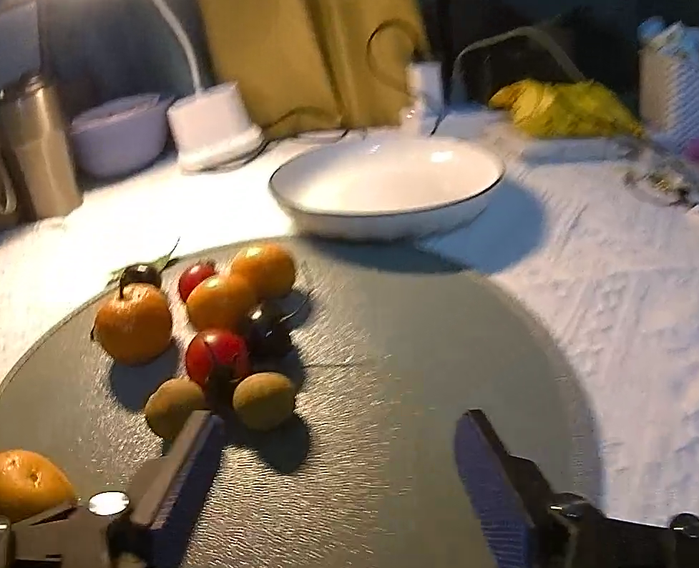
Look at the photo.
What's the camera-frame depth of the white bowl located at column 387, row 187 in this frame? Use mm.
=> 352 mm
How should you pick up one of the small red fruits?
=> Close the jaws slowly and grip it lightly around its sides so that it isn't crushed or sent rolling away.
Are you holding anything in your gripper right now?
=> No, the gripper's jaws are open with nothing between them.
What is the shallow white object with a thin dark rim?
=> A shallow bowl or dish
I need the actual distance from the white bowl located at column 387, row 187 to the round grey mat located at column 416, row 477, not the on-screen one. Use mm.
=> 253 mm
